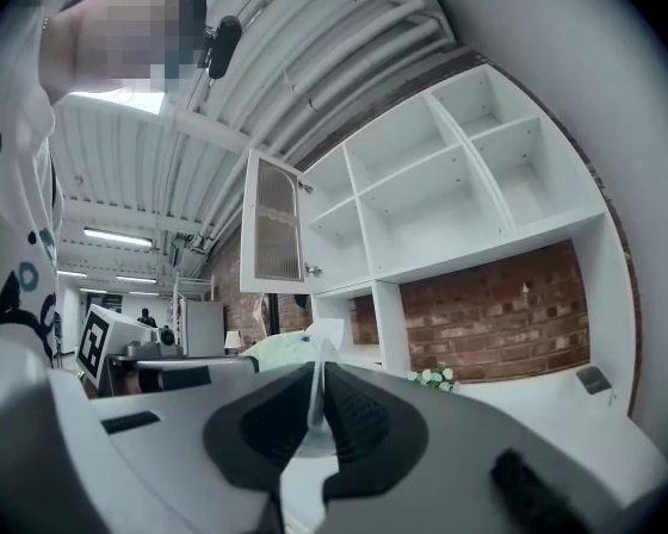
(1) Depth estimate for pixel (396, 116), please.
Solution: ~62.0 cm.
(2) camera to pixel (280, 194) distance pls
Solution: ~76.1 cm.
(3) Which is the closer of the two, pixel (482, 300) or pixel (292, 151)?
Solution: Pixel (482, 300).
